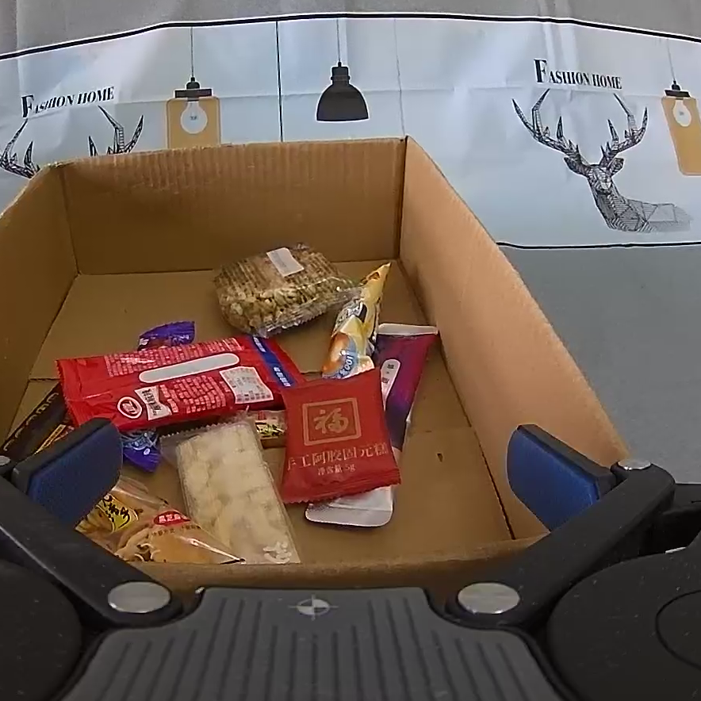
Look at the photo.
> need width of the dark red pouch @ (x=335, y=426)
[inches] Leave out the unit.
1.9
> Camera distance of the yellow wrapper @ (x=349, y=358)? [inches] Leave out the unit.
13.3
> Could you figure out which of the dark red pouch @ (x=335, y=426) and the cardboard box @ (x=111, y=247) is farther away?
cardboard box
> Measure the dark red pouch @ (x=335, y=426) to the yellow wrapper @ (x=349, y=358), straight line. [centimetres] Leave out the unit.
5.9
